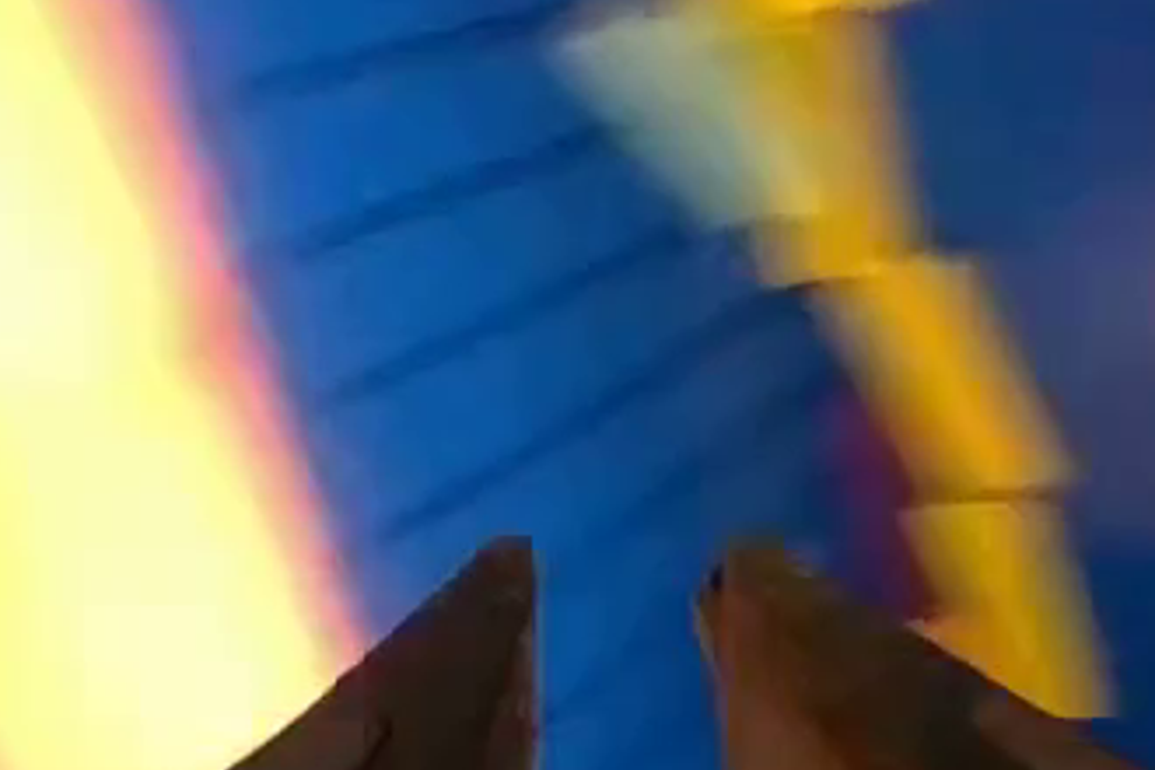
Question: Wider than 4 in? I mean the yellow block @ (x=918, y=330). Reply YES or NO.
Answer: NO

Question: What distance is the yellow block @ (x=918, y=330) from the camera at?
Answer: Depth: 34.5 cm.

